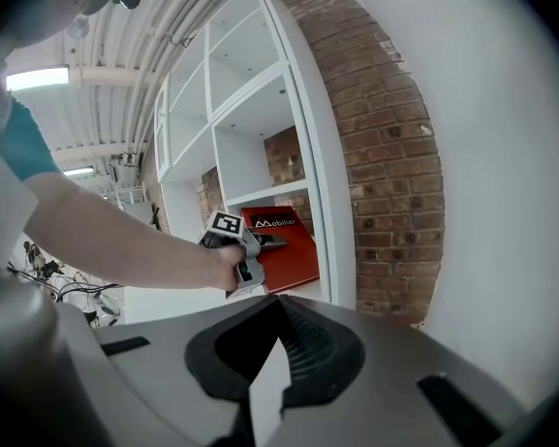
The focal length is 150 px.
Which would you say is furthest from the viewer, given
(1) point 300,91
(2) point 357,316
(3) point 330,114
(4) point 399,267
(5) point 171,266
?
(4) point 399,267

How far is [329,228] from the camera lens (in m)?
0.249

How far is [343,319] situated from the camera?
0.062 meters

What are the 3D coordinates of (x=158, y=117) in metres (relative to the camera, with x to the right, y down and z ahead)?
(-0.793, -0.702, 0.672)

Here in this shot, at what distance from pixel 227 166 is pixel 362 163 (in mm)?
440

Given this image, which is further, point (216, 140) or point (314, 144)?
point (216, 140)

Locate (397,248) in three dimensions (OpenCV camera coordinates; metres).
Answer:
(0.414, 0.086, 0.429)

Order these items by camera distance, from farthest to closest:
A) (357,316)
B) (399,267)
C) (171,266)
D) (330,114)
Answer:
(399,267)
(330,114)
(171,266)
(357,316)

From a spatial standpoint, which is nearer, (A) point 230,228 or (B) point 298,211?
(A) point 230,228

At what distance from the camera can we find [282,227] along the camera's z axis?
1.327 feet

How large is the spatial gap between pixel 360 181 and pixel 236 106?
0.442 metres

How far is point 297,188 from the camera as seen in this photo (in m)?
0.267

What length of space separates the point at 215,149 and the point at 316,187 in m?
0.323

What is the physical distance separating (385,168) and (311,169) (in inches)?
13.40

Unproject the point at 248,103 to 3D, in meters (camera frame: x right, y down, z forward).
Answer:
(-0.075, -0.297, 0.299)

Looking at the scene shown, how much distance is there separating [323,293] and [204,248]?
0.806 ft

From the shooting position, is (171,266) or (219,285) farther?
(219,285)

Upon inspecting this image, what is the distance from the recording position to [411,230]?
1.288 ft

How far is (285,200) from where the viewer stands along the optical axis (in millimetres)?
650

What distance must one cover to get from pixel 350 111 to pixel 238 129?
0.387m

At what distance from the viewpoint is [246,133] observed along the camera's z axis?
1.488ft

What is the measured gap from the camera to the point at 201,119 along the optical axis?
0.713 m

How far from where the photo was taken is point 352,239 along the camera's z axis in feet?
1.364
